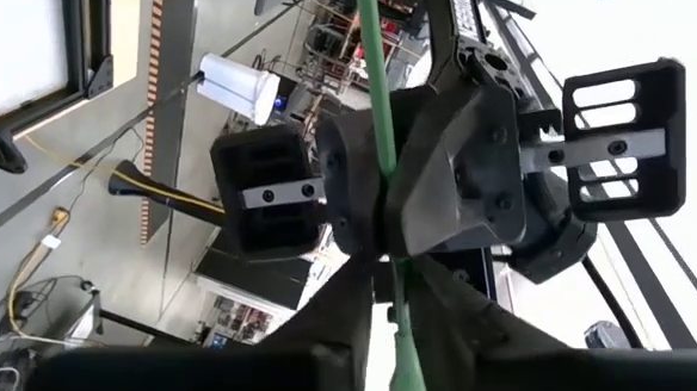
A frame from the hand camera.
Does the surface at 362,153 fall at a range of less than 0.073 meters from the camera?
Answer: no
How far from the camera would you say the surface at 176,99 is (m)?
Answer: around 3.20 meters
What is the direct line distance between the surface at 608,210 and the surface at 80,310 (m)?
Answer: around 3.65 meters
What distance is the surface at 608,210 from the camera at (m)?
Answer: around 0.16 meters
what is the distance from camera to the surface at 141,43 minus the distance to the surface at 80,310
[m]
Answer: around -0.54 meters
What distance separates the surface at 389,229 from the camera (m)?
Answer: around 0.10 meters
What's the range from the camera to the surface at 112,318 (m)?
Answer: around 3.13 meters
